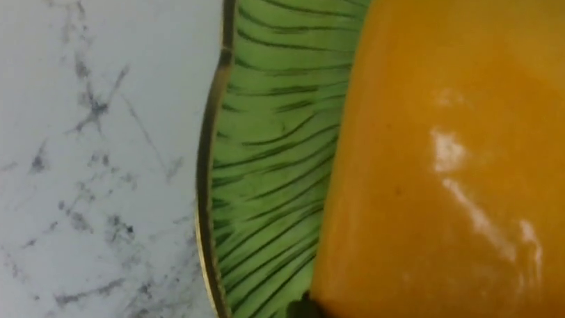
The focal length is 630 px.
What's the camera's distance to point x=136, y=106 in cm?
Somewhere near 17.8 cm.
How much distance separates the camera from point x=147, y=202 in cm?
I'd say 17.5 cm.
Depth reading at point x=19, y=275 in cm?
Its depth is about 17.3 cm.
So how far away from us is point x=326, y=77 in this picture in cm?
Around 16.0 cm.
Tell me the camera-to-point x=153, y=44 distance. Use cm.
It's 17.9 cm away.
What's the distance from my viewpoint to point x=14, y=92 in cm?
It's about 17.8 cm away.
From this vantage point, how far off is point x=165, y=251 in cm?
The camera is 17.3 cm from point x=165, y=251.
